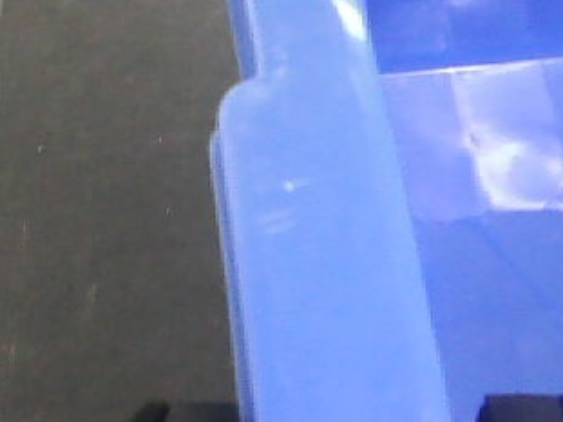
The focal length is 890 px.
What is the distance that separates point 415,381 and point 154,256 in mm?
389

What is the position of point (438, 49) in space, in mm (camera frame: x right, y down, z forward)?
(55, -58, 317)

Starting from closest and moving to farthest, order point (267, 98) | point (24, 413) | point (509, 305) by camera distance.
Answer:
point (267, 98) → point (509, 305) → point (24, 413)

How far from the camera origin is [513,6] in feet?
0.97

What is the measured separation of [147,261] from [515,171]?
227 millimetres

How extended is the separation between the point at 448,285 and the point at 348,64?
19.6 centimetres

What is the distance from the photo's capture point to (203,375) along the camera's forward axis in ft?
1.40

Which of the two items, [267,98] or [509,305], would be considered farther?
[509,305]

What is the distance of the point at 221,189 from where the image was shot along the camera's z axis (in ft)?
0.35

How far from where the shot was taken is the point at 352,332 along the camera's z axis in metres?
0.10

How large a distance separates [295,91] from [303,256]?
0.070ft

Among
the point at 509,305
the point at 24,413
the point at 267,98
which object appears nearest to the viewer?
the point at 267,98

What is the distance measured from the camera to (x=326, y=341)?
0.317ft

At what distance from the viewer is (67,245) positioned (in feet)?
1.61

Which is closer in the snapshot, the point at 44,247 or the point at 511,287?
the point at 511,287

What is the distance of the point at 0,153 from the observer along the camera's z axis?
52.7cm

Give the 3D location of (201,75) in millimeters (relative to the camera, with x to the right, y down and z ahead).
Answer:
(-47, -79, 522)

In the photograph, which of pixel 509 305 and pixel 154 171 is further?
pixel 154 171

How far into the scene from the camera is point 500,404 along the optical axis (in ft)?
0.32

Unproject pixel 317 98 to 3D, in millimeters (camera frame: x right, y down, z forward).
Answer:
(4, -14, 109)

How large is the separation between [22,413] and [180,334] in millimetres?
82

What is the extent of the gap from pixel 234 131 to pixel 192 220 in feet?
1.20

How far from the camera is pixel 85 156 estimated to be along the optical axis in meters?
0.52
